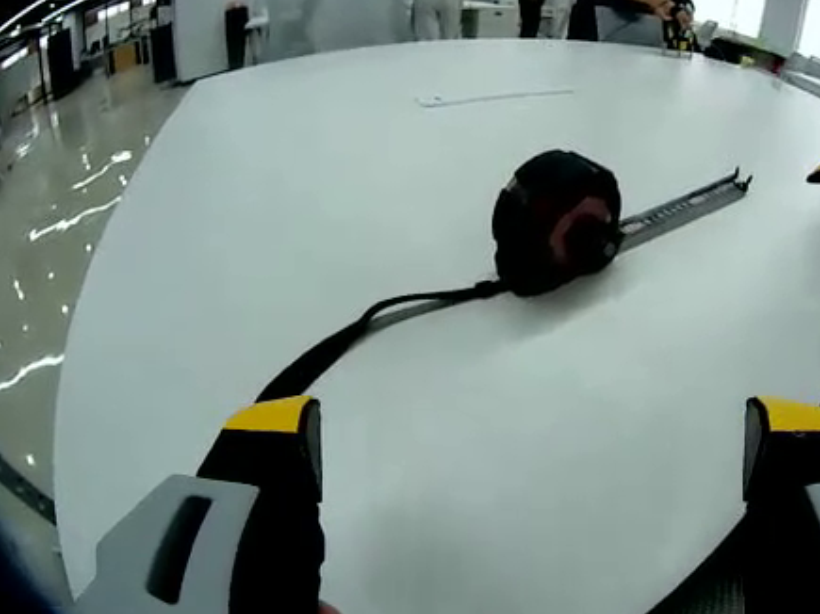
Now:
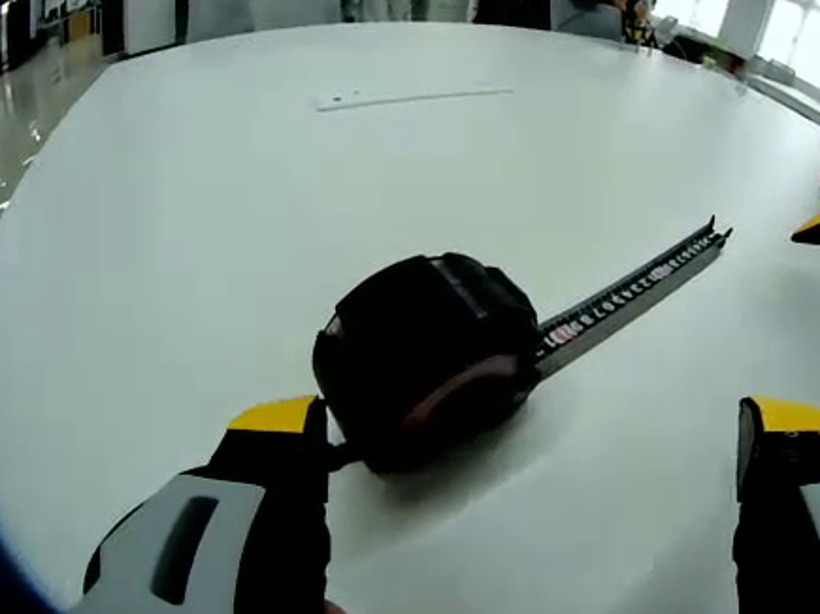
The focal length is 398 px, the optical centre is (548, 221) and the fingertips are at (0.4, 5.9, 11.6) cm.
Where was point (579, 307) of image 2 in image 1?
[642, 215]
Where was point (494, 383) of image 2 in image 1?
[597, 227]
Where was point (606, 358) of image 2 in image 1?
[661, 247]
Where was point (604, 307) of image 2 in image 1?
[658, 216]
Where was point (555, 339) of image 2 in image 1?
[627, 230]
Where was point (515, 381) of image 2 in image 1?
[608, 231]
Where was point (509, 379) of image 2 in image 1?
[605, 227]
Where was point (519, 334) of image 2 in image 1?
[613, 190]
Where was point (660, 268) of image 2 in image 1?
[696, 197]
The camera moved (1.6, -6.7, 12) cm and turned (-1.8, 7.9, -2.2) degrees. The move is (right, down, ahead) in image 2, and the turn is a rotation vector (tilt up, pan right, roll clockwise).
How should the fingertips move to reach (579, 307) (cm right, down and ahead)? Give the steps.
In image 1: (642, 215)
Lens distortion: small
With the camera's turn undone = (642, 215) rotated by (1.8, -7.9, 2.2) degrees = (586, 205)
Shift in y = 205 - 307 = -102 px
Pixels from centre = 205 - 221 = -16 px
Depth = (focal length · move down - pixels from centre · move ahead) / shift = (398 · (-6.7) - (-16) · 12) / (-102) = (-2666.6 - (-192)) / (-102) = -2474.6 / (-102) = 24.3 cm
Right of the camera = (x - centre x) · depth / focal length = (579 - 548) · 24.3 / 398 = 1.9 cm
Down from the camera = (y - centre y) · depth / focal length = (307 - 221) · 24.3 / 398 = 5.3 cm
From the fingertips = (right, down, depth) - fingertips = (1.9, 5.3, 24.3) - (0.4, 5.9, 11.6) = (1.5, -0.6, 12.7) cm
Would closing now pinch that exact spot? no
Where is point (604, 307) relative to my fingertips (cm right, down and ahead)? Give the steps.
In image 1: (658, 216)
Lens distortion: small
With the camera's turn undone = (658, 216) rotated by (1.8, -7.9, 2.2) degrees = (601, 207)
Shift in y = 207 - 307 = -100 px
Pixels from centre = 207 - 221 = -14 px
Depth = (focal length · move down - pixels from centre · move ahead) / shift = (398 · (-6.7) - (-14) · 12) / (-100) = (-2666.6 - (-168)) / (-100) = -2498.6 / (-100) = 25.0 cm
Right of the camera = (x - centre x) · depth / focal length = (604 - 548) · 25.0 / 398 = 3.5 cm
Down from the camera = (y - centre y) · depth / focal length = (307 - 221) · 25.0 / 398 = 5.4 cm
From the fingertips = (right, down, depth) - fingertips = (3.5, 5.4, 25.0) - (0.4, 5.9, 11.6) = (3.1, -0.5, 13.4) cm
Would closing now pinch that exact spot? no
